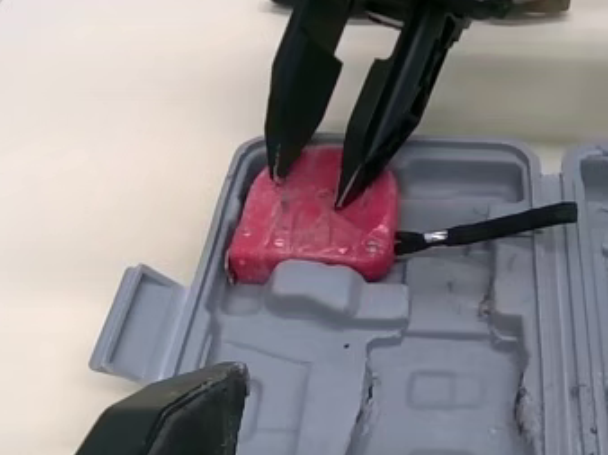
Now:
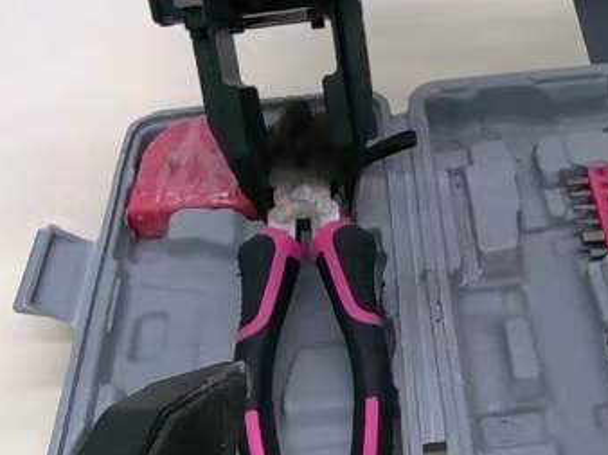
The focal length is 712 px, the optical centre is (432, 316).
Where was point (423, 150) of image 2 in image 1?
[580, 226]
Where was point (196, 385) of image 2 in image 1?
on the gripper
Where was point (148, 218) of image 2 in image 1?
[250, 263]
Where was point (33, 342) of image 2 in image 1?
[102, 391]
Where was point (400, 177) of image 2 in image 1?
[549, 256]
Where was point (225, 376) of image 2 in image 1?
on the gripper
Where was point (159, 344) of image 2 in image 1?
[248, 422]
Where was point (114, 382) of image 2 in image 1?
out of view
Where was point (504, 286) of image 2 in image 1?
out of view
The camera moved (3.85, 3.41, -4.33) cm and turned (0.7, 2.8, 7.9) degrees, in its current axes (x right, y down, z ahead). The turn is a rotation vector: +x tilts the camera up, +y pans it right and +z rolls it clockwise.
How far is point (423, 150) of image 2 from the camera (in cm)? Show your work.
Match in image 1: (580, 226)
Lens distortion: small
Without the rotation = (580, 226) rotated by (-0.7, -2.8, -7.9) degrees = (531, 219)
Shift in x = 531 - 423 = 108 px
Pixels from centre = 531 - 432 = 99 px
Depth = (focal length * move right - pixels from centre * move ahead) / shift = (712 * 3.85 - 99 * (-4.33)) / 108 = (2741.2 - (-428.67)) / 108 = 3169.87 / 108 = 29.4 cm
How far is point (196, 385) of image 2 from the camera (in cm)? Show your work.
Match in image 1: it moves with the camera, so can't triangulate
Depth by eye ~ 8.5 cm
